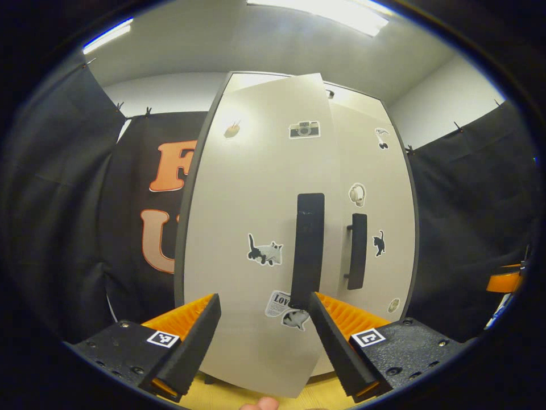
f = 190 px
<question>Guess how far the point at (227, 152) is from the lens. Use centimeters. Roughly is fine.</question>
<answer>33 cm</answer>
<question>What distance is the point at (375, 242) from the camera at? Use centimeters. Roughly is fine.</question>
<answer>32 cm</answer>
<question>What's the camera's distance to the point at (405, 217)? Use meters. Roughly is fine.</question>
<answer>0.34 m</answer>
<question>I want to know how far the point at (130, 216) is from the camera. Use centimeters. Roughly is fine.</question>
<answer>69 cm</answer>
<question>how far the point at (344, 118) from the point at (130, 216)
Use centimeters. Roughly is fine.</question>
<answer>99 cm</answer>
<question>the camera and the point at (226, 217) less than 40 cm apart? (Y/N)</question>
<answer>Y</answer>
